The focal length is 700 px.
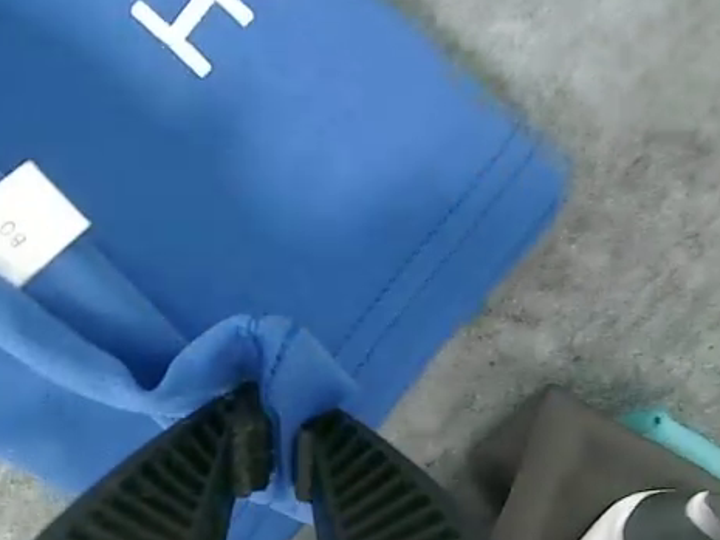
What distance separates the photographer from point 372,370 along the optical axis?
0.173 metres

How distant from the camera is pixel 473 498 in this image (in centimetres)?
19.5

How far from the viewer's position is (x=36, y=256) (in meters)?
0.158

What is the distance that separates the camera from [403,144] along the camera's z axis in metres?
0.169

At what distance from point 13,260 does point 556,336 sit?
0.142 metres

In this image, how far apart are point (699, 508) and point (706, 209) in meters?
0.076

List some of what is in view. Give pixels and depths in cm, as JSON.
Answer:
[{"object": "small white label", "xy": [17, 223], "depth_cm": 15.7}, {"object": "dark grey cloth", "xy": [561, 455], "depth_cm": 17.9}]

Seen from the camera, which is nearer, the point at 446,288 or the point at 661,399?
the point at 446,288

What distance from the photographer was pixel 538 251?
0.189 m

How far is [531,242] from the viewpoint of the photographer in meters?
0.183

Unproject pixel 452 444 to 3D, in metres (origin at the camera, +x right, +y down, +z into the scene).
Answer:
(0.028, 0.052, 0.207)

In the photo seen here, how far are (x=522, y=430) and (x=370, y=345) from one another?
52 mm

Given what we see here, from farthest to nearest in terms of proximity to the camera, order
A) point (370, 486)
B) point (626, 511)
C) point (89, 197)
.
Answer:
point (626, 511) > point (89, 197) > point (370, 486)

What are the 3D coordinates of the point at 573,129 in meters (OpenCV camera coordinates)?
(0.053, -0.035, 0.180)

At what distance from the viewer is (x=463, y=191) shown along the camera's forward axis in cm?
17.4

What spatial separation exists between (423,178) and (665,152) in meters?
0.064

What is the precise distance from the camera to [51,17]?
15.2 centimetres

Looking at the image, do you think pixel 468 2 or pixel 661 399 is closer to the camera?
pixel 468 2
